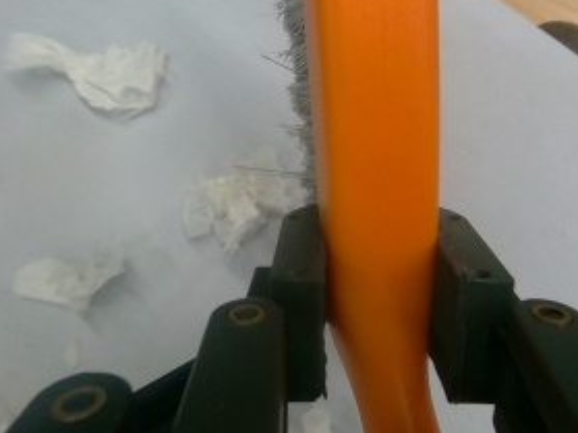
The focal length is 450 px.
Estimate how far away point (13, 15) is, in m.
0.230
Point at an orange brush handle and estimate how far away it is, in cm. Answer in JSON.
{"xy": [369, 5], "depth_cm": 7.5}
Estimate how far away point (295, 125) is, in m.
0.215
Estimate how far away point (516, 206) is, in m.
0.208
